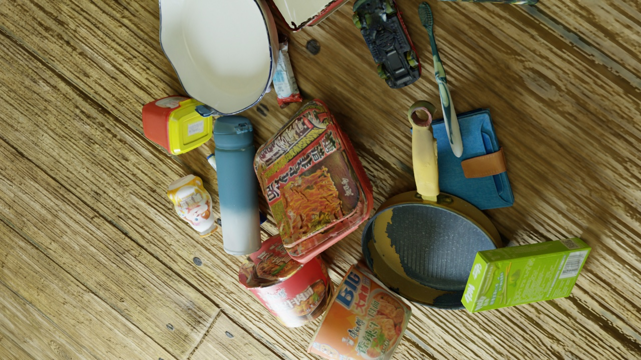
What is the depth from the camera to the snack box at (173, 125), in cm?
72.0
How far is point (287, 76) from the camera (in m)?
0.634
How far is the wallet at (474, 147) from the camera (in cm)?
59.9
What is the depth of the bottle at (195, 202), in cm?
80.3
